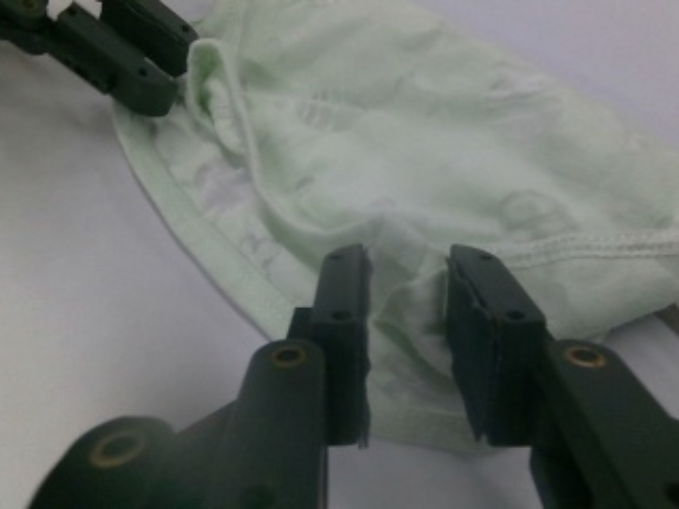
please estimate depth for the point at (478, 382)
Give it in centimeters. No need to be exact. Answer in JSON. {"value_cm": 8}
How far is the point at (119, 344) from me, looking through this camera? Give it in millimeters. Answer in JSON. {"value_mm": 138}
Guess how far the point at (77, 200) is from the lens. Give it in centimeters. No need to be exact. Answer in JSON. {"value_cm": 17}
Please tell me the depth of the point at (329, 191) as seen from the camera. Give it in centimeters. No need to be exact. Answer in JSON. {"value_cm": 14}
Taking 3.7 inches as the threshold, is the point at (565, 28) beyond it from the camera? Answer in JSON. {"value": true}
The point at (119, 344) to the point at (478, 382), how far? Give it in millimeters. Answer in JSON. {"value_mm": 107}
